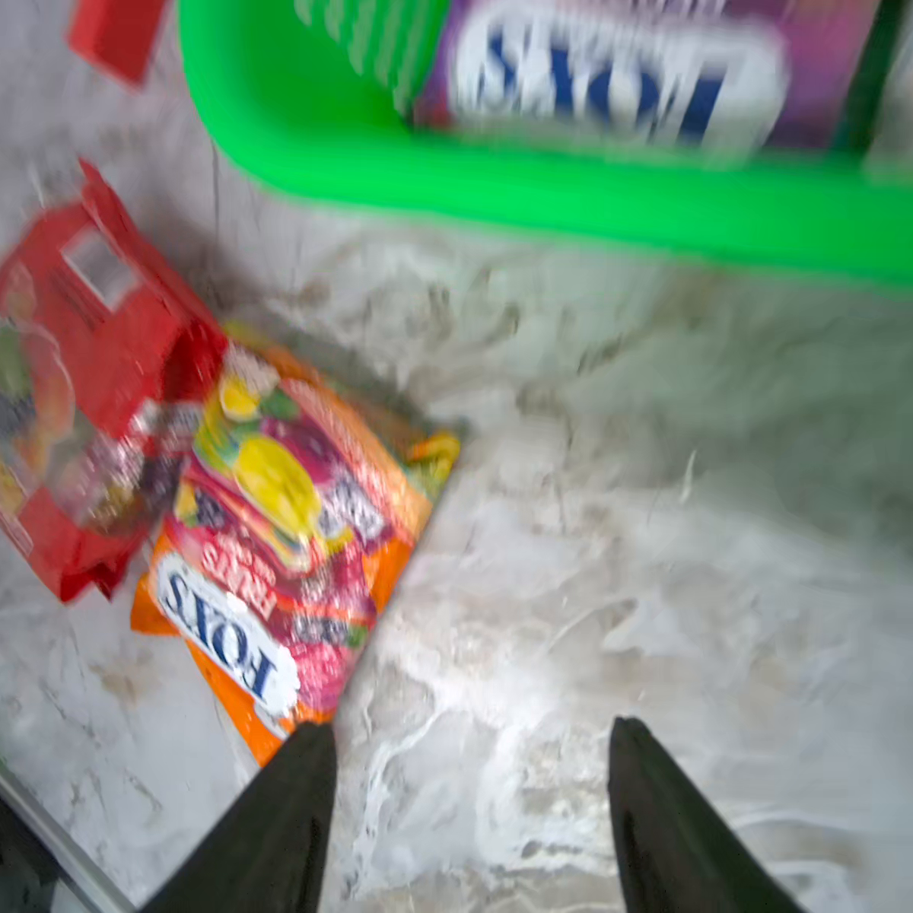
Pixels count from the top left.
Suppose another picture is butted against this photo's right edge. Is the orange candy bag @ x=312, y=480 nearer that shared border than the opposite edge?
no
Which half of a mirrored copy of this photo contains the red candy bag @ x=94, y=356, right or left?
right
